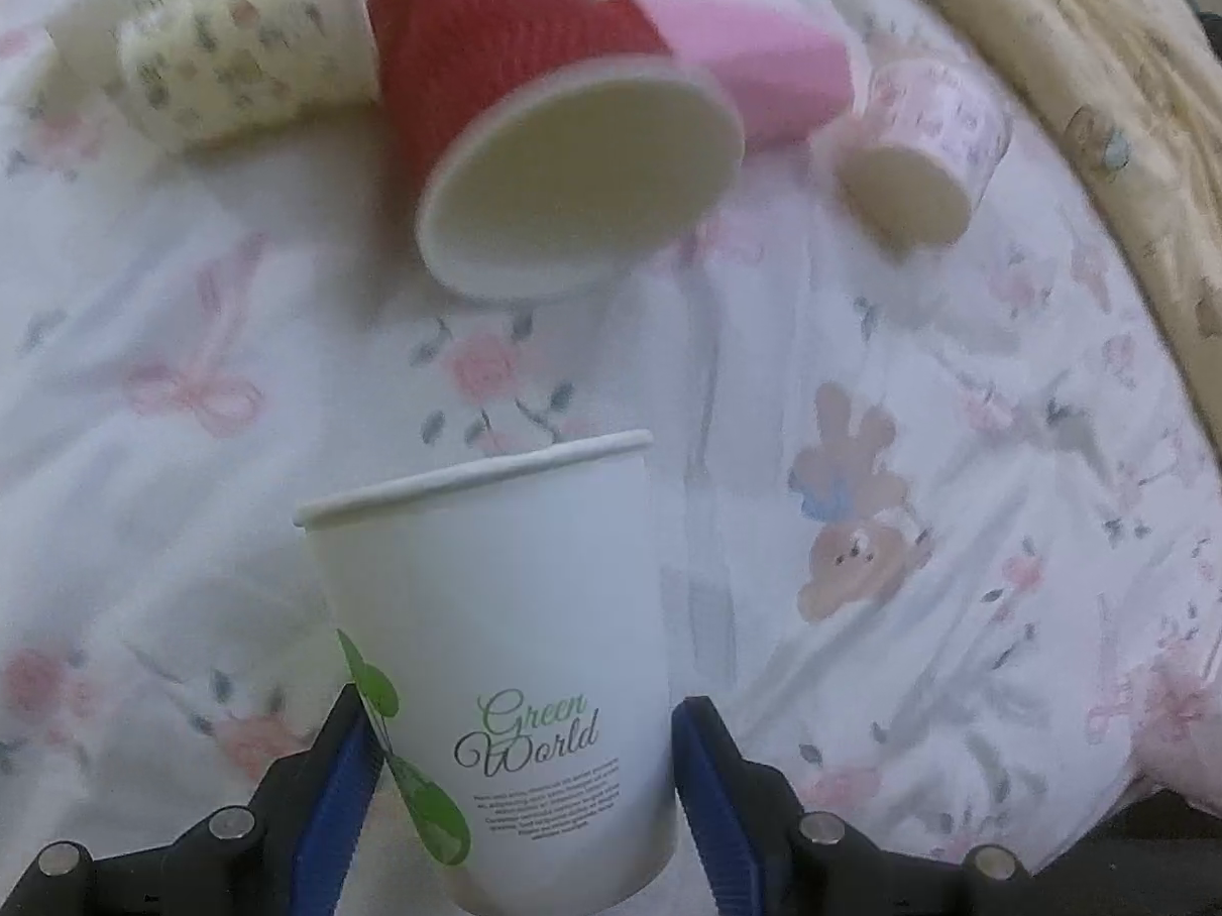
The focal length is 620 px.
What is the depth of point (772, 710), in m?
0.164
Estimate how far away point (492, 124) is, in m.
0.100
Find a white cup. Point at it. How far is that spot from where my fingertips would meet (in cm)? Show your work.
Where the fingertips would meet: pixel (524, 710), depth ≈ 13.1 cm
White cup: pixel (496, 604), depth ≈ 8.3 cm
Ahead = object depth − fingertip depth = 8.3 − 13.1 = -4.8 cm
Right of the fingertips ≈ -0.4 cm
Down from the fingertips ≈ -2.7 cm
Total distance = √(ahead² + right² + down²) = √((-4.8)² + (-0.4)² + (-2.7)²) = 5.5 cm
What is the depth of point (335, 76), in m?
0.130
